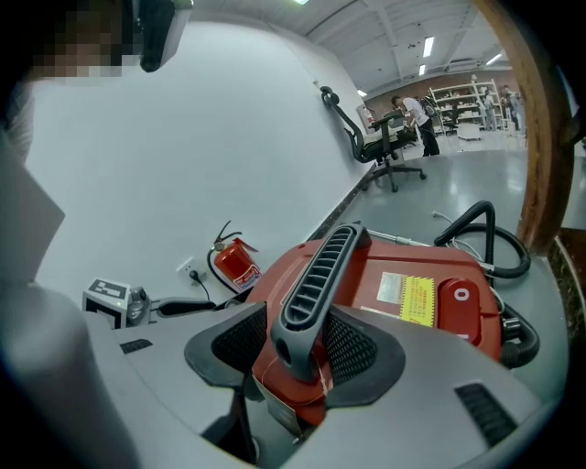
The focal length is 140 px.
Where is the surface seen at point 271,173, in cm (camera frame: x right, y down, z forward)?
(-13.4, -34.7, 73.4)

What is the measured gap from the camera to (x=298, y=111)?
0.854m

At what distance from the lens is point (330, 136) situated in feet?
3.653

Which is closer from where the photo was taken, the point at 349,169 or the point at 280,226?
the point at 280,226

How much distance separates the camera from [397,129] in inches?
33.59

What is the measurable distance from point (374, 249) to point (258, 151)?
0.769 meters

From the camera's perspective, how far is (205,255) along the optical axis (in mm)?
525

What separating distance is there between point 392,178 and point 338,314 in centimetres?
148.3

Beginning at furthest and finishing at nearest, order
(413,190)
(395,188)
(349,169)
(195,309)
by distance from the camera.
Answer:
(349,169) > (395,188) > (413,190) > (195,309)

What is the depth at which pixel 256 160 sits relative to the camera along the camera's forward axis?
26.46 inches

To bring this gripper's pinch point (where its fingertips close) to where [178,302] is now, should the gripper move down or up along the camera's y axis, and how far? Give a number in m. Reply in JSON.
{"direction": "down", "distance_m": 0.058}

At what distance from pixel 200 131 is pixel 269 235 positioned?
0.626 metres

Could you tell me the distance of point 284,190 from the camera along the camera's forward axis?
0.793m

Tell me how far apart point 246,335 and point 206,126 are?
0.807 m

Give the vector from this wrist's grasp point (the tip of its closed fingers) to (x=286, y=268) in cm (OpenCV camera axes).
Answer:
(-0.5, -1.0, 6.6)

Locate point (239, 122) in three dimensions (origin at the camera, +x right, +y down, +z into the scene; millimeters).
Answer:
(-298, -603, 587)

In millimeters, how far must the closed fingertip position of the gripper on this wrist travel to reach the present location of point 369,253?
102

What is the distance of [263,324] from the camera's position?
9.5 cm

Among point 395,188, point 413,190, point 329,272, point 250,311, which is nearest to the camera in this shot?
point 250,311

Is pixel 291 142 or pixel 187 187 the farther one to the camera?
pixel 291 142

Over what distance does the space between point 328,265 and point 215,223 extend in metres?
0.585

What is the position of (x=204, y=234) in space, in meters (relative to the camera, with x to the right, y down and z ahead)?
(-0.383, -0.001, 0.525)

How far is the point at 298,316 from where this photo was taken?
0.305ft

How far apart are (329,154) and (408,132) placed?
2.433 feet

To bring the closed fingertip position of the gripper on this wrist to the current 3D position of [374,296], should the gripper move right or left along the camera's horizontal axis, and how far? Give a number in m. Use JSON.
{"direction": "right", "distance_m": 0.081}

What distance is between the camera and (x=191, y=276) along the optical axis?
47.2 cm

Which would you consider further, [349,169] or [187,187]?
[349,169]
